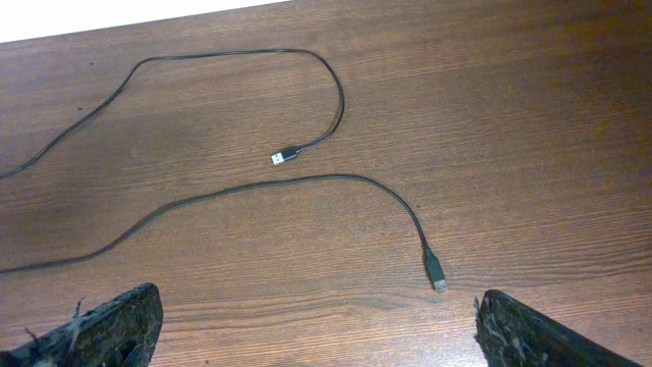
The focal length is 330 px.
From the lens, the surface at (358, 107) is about 417 millimetres away.
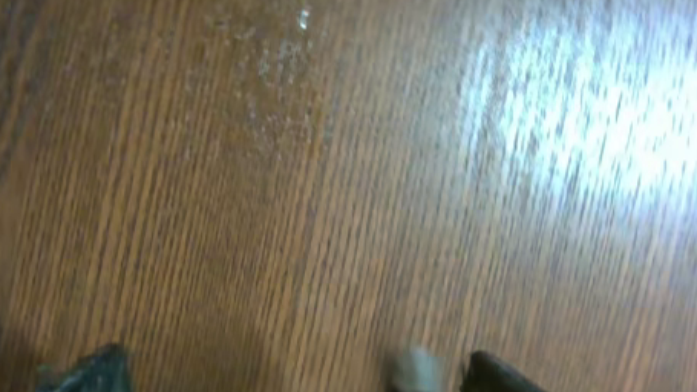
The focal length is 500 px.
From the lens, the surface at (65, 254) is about 123 millimetres away.
